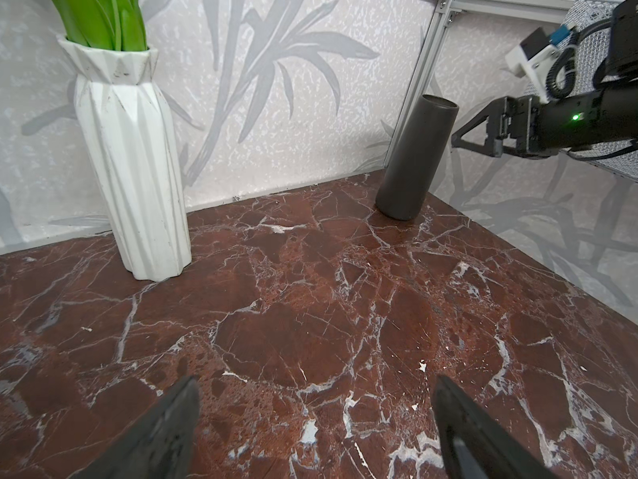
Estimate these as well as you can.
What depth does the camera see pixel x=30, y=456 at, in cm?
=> 20.8 centimeters
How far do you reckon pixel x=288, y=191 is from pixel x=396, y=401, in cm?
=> 40.9 centimeters
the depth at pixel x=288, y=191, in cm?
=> 57.2 centimeters
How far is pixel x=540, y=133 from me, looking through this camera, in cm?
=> 34.2 centimeters
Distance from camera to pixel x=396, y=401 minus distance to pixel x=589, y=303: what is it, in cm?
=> -19.0 centimeters
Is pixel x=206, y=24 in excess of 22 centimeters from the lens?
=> Yep
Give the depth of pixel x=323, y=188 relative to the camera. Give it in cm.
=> 60.9 centimeters
